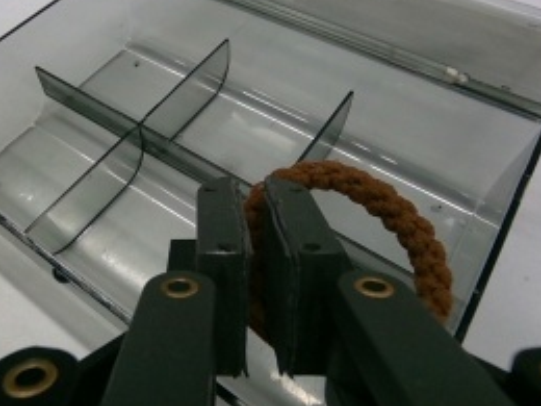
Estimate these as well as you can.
The spot at x=269, y=394 appears at a camera distance of 140 mm.
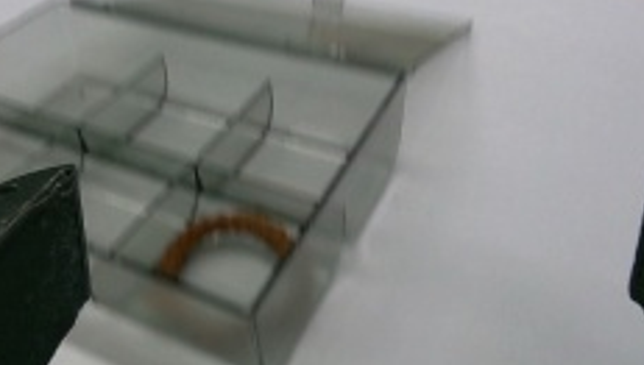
The lid near x=274, y=15 appears at a camera distance of 362 mm.
